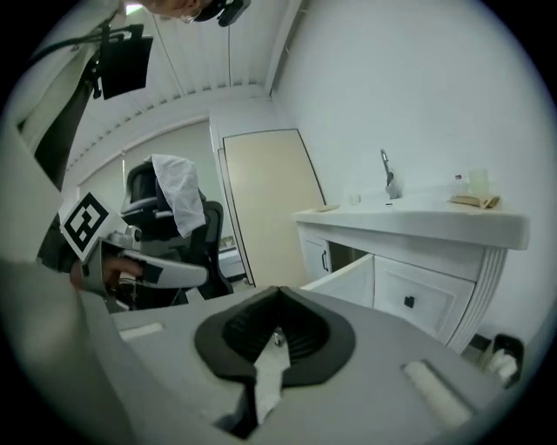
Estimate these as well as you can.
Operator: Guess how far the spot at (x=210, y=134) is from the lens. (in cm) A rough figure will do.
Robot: That's 168 centimetres.
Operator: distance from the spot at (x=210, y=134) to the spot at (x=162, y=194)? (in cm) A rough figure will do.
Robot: It comes to 196 centimetres.
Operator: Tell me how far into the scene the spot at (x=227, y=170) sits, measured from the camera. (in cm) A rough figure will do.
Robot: The spot at (x=227, y=170) sits about 120 centimetres away.
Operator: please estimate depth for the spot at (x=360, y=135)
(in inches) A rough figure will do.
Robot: Estimated at 27 inches.
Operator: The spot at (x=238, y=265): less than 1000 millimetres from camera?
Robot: No
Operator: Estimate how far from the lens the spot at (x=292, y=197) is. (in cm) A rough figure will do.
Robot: Around 126 centimetres.
